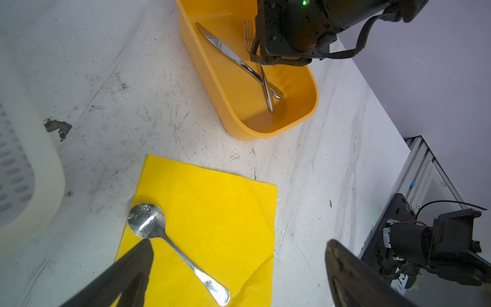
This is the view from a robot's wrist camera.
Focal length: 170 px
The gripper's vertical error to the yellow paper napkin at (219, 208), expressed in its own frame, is 0.089 meters down.
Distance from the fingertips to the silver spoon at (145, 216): 0.153 meters.
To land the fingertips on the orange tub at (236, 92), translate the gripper 0.005 meters to the left, 0.040 meters up and 0.243 meters forward.
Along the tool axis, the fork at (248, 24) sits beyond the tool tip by 0.335 meters.
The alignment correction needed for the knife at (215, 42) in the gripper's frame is 0.039 meters to the left and 0.111 meters up.
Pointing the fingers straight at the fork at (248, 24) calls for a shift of 0.018 meters to the right and 0.141 meters up.
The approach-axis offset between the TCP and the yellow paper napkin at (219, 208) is 0.123 meters.
